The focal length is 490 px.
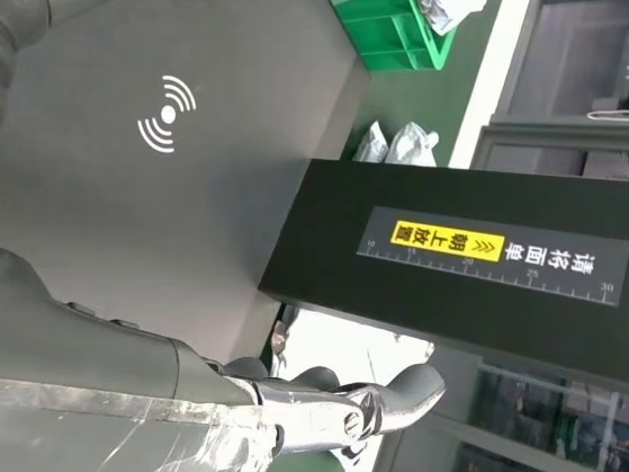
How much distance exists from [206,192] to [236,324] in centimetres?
12.9

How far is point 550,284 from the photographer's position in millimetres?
344

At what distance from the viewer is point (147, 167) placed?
35.6cm

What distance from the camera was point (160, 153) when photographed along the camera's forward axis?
364mm

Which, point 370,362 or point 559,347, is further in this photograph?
point 370,362

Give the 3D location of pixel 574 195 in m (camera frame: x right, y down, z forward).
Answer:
(0.198, -0.031, 0.365)

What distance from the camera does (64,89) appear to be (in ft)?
0.99

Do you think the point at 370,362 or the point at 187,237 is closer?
the point at 187,237

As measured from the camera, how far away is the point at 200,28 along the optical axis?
14.97 inches

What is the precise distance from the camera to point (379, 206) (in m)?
0.44

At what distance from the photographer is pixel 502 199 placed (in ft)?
1.28

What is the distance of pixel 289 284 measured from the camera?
45.4cm

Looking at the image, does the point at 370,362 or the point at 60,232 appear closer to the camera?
the point at 60,232

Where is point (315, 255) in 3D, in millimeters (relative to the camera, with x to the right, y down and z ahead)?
(1, 18, 453)

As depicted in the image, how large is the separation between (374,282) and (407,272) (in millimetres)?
30

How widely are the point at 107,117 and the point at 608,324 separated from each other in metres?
0.36

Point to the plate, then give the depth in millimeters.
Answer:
(187, 168), 385 millimeters

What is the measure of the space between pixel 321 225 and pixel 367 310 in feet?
0.33
